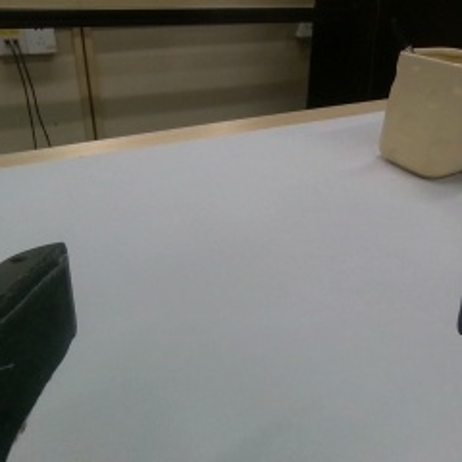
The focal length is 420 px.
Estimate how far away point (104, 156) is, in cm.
42.6
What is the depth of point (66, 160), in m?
0.412
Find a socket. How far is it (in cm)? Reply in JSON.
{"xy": [37, 39], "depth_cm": 125.7}
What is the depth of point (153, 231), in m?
0.314
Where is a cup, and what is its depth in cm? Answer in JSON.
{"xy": [451, 83], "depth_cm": 36.0}
